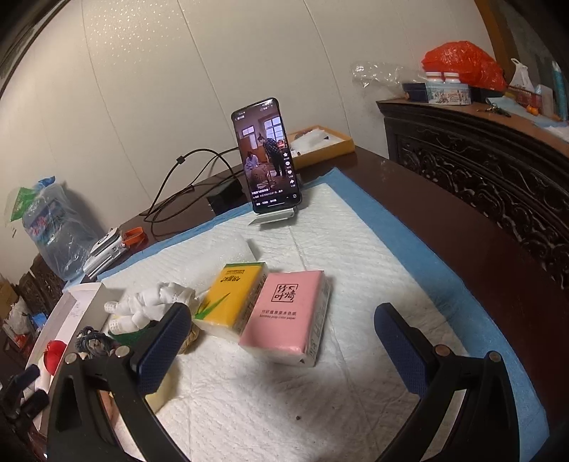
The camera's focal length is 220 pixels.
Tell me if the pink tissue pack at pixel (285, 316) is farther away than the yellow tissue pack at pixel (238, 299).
no
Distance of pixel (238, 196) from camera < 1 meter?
yes
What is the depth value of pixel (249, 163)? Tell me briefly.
Depth: 0.300 meters.
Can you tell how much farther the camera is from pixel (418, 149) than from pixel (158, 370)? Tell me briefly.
My estimate is 0.479 meters.
